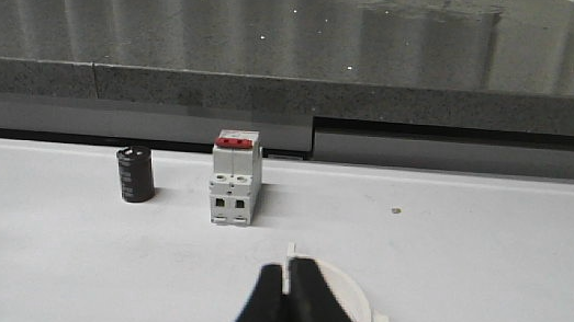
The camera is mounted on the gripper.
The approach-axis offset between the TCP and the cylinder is 14.2 inches.
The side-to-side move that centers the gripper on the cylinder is 5.7 inches to the left.
